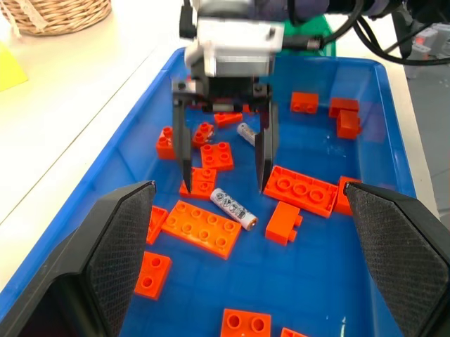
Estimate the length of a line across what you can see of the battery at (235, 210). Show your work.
Real size ≈ 4.6 cm
Endpoints: (212, 192), (253, 225)
Size in pixels = √((253 - 212)² + (225 - 192)²) = 53 px
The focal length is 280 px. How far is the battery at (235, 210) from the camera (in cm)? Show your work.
Depth = focal length × real size / size in pixels = 280 × 4.6 / 53 = 24.3 cm
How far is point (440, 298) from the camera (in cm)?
5.7
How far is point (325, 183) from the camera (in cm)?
23.9
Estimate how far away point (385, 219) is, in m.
0.077
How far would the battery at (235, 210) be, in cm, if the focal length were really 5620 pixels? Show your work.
Depth = focal length × real size / size in pixels = 5620 × 4.6 / 53 = 487.8 cm
